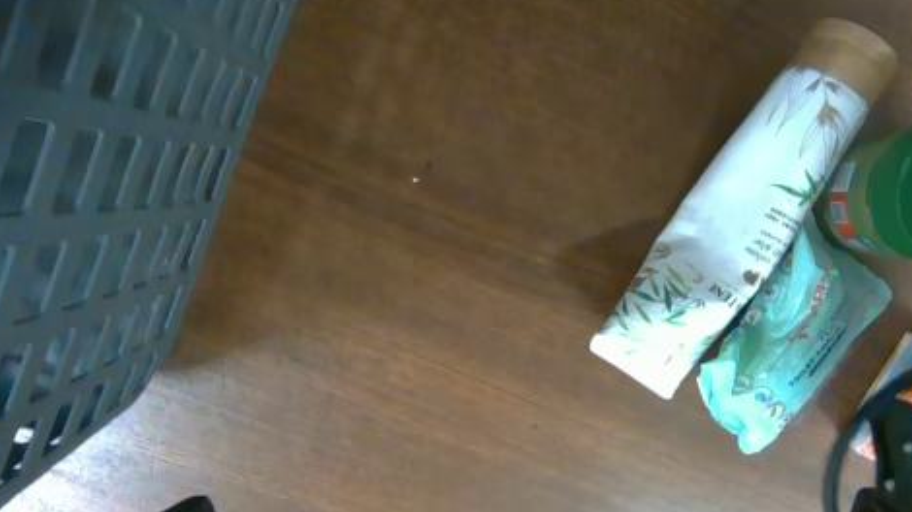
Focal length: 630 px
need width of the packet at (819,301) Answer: 57 mm.
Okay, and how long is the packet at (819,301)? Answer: 118 mm.
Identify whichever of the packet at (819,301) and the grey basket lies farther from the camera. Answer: The packet.
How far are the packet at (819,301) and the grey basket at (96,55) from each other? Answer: 315 mm.
